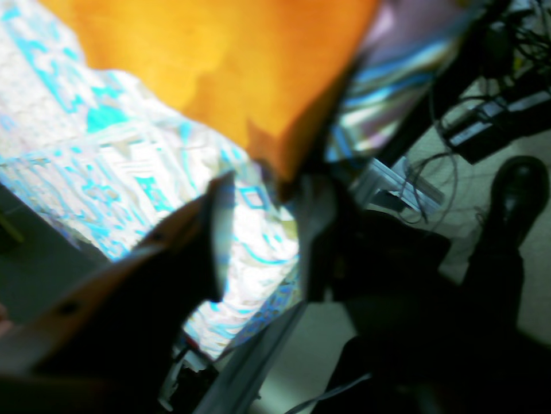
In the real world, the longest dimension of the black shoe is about 0.219 m.
